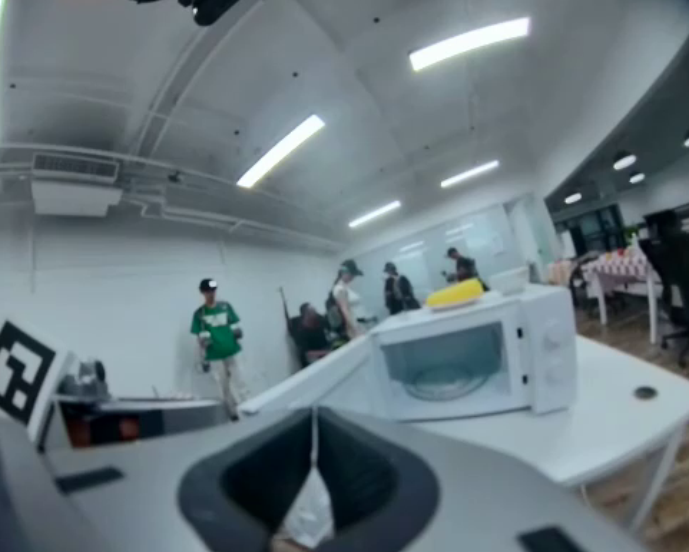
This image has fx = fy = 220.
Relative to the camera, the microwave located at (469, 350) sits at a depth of 62 centimeters.
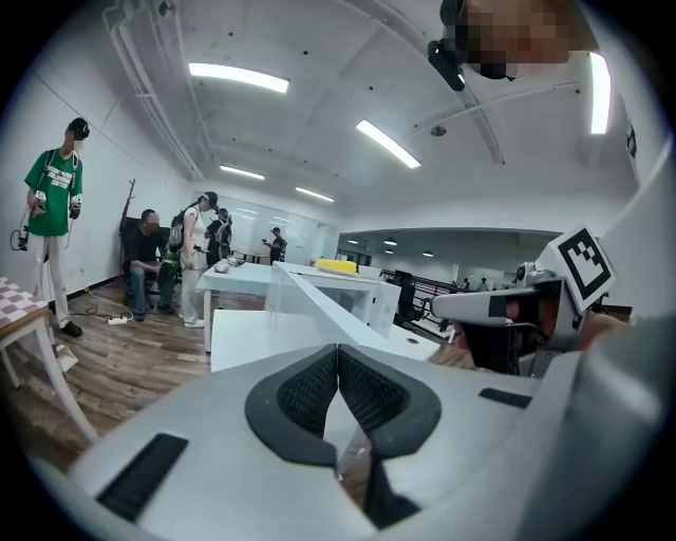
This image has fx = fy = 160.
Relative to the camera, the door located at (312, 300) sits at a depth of 20 centimeters.
